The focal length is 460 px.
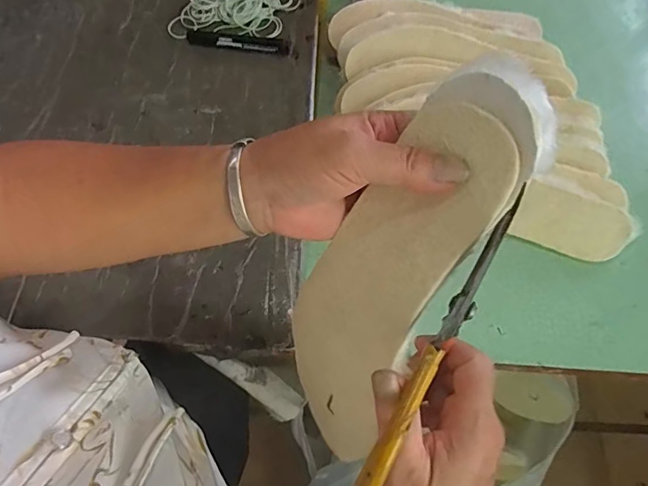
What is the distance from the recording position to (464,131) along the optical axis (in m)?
0.239

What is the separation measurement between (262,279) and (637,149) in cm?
49.6

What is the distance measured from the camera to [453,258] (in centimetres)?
24.4

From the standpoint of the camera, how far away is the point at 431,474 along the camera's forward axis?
0.249 meters

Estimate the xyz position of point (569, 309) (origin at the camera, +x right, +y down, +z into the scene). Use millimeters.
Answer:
(262, 71, 523)

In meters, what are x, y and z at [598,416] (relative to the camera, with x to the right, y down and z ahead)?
(0.675, 0.427, 1.216)

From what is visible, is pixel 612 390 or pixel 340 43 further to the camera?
pixel 612 390

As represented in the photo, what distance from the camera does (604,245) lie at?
0.532 metres

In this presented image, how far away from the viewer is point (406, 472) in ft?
0.822

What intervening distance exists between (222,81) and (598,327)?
524mm

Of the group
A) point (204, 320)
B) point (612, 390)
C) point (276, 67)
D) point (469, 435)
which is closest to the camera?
point (469, 435)

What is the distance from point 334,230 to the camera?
28.5cm

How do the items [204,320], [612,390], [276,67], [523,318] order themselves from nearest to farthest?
[204,320], [523,318], [276,67], [612,390]

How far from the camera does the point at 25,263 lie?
298mm

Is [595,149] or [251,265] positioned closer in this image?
[251,265]

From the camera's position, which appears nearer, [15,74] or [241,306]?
[241,306]

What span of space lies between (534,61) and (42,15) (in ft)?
2.238

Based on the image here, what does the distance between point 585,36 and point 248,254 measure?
0.569 meters

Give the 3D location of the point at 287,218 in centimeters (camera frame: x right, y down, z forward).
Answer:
(-2.2, -1.5, 27.0)

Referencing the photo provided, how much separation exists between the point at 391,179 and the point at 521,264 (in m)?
0.356

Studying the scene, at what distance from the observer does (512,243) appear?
546mm

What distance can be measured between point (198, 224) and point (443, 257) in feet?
0.468

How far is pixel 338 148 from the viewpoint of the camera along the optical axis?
237 mm
